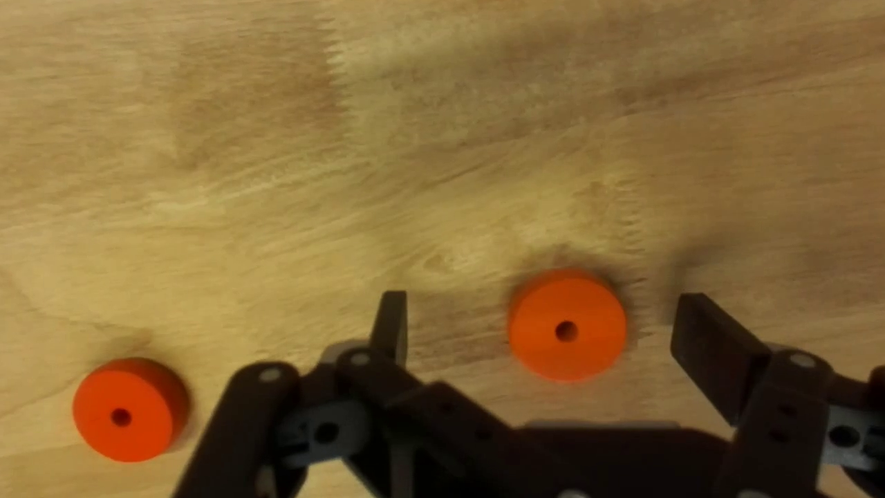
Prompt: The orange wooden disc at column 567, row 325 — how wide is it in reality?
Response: 37 mm

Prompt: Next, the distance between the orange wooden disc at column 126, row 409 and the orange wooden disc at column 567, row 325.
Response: 156 mm

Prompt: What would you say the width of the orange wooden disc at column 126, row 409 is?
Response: 39 mm

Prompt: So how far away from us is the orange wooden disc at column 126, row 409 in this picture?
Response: 179 mm

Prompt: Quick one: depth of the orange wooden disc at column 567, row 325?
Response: 167 mm

